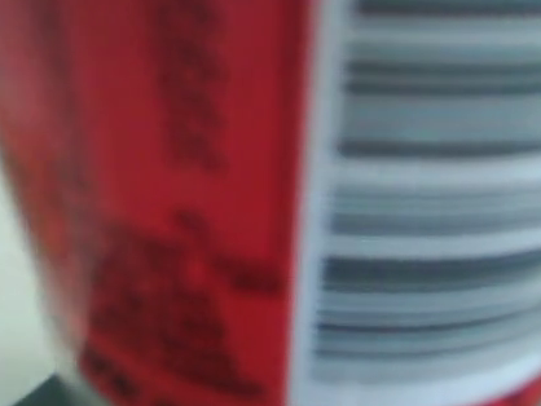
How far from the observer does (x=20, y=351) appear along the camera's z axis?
0.386 meters

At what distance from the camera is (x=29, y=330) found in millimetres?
392

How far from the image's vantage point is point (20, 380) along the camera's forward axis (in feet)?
1.240

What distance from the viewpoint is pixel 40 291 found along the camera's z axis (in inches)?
15.86
